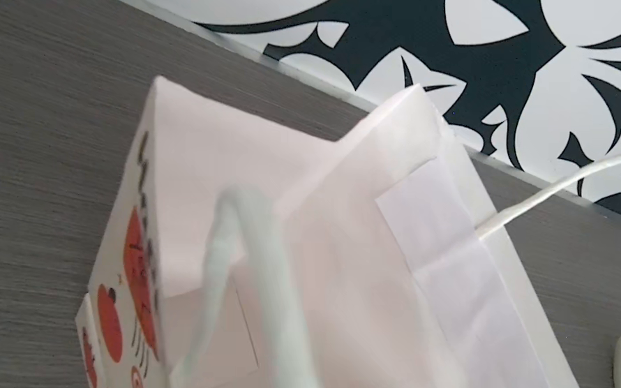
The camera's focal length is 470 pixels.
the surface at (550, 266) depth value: 61 cm
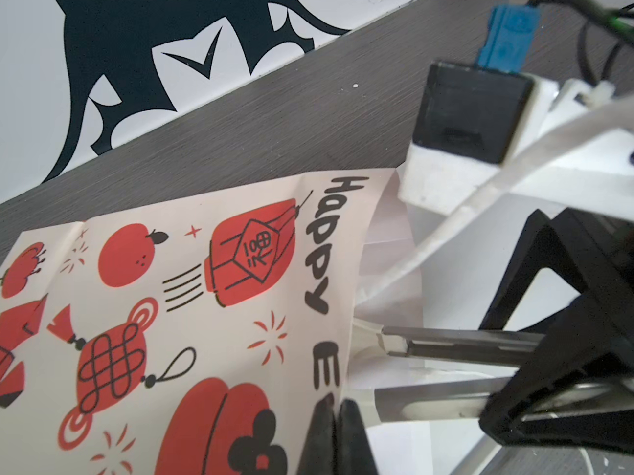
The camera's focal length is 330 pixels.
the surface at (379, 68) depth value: 47 cm
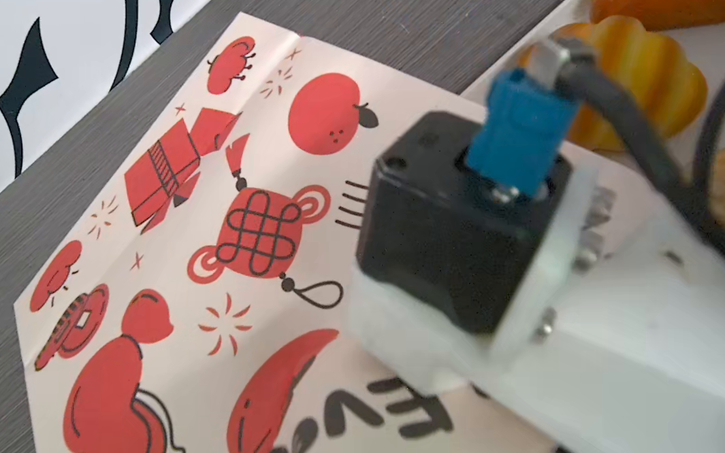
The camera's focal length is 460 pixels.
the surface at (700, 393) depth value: 9 cm
